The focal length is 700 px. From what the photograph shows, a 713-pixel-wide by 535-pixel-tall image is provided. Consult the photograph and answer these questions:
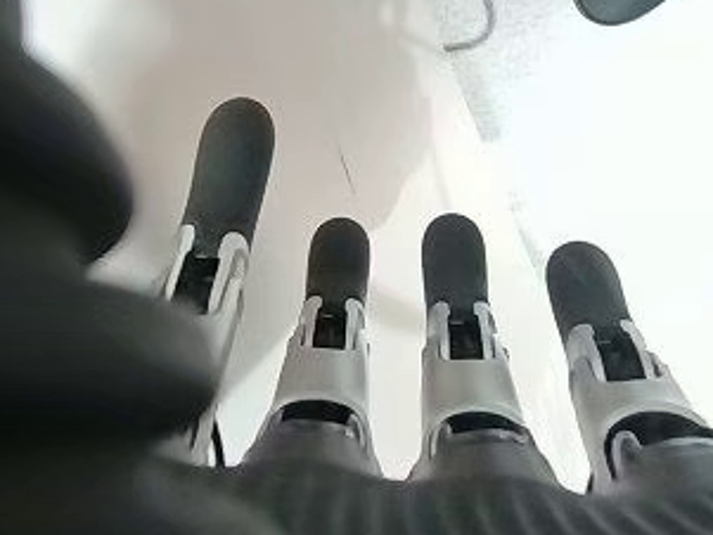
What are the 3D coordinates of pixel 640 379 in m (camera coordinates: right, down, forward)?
(0.039, 0.016, 0.100)

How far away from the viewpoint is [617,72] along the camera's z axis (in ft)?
1.93

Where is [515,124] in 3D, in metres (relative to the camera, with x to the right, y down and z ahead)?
(0.137, -0.124, 0.616)

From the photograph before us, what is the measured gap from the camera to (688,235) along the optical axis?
1.998ft

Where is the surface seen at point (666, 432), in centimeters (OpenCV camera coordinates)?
(3.8, 2.0, 9.0)

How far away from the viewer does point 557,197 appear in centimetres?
62.4

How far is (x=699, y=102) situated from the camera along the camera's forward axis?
57.9 centimetres

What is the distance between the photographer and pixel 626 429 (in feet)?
0.30

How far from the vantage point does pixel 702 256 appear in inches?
24.04

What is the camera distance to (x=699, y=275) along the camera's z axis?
0.61m

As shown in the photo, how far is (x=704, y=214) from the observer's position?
0.60m

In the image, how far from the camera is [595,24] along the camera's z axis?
58.0 centimetres
